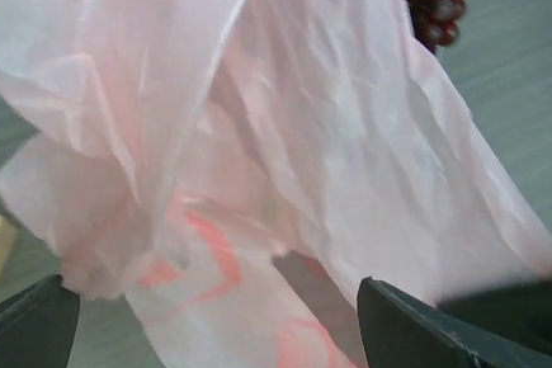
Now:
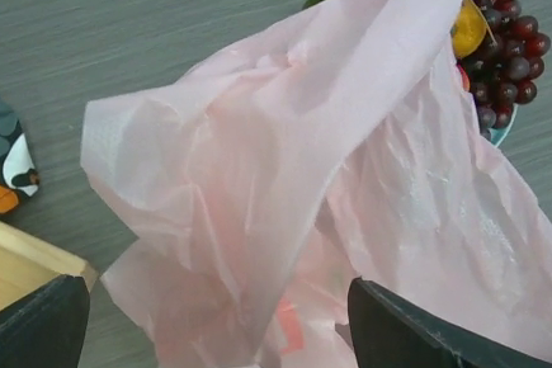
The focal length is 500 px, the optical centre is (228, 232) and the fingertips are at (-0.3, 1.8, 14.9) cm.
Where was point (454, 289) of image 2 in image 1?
[384, 210]
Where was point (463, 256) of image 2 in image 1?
[392, 172]
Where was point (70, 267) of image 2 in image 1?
out of view
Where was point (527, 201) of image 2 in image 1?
[460, 114]
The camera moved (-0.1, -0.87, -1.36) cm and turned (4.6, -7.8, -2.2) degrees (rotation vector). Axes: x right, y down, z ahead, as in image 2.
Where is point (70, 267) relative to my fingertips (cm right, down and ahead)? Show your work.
Same point in image 1: out of view, so can't triangulate
Depth by eye ≈ 35.1 cm
Right of the camera = (x − centre x) × depth / focal length = (70 − 228) × 35.1 / 500 = -11.1 cm
Down from the camera = (y − centre y) × depth / focal length = (267 − 232) × 35.1 / 500 = 2.5 cm
From the fingertips = (right, down, depth) − fingertips = (-11.1, 2.5, 35.1) − (-0.3, 1.8, 14.9) = (-10.8, 0.7, 20.2) cm
Would closing now pinch that exact spot? no
